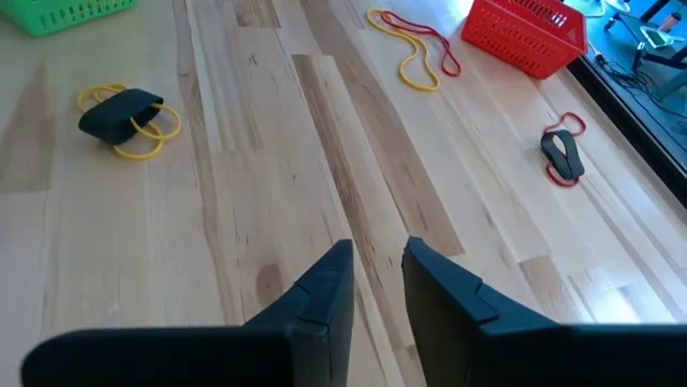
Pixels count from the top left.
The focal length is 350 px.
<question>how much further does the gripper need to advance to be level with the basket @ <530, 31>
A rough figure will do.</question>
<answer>It's 35 cm.</answer>
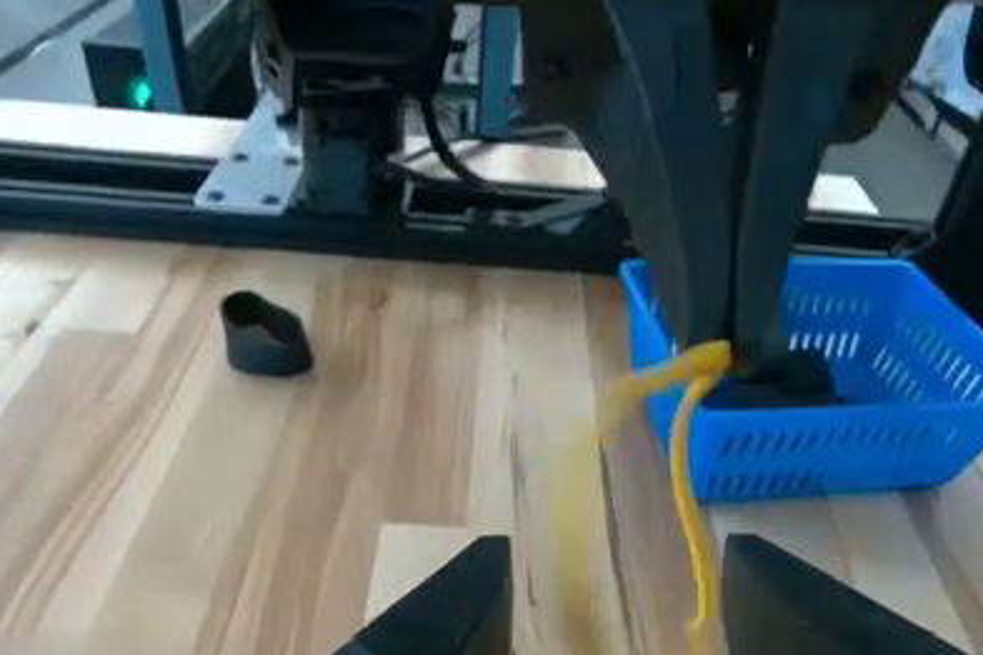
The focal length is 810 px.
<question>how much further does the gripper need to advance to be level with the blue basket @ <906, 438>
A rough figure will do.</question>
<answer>It's 21 cm.</answer>
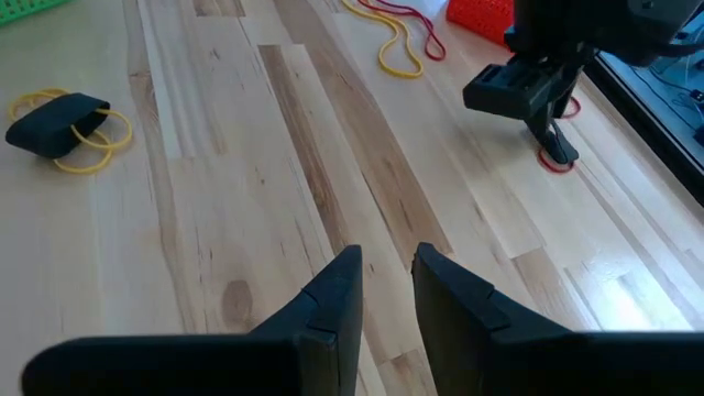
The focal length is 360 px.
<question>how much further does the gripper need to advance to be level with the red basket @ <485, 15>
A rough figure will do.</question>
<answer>It's 36 cm.</answer>
